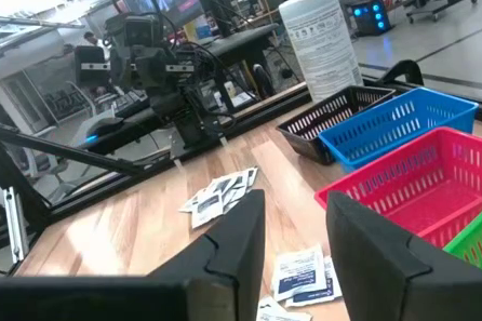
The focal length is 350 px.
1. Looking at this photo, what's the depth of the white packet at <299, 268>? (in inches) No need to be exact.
Its depth is about 13 in.
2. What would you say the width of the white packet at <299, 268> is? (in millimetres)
It measures about 50 mm.
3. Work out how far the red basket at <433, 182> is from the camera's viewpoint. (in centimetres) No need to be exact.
Somewhere near 36 cm.
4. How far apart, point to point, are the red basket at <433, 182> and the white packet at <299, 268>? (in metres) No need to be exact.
Looks like 0.16 m.
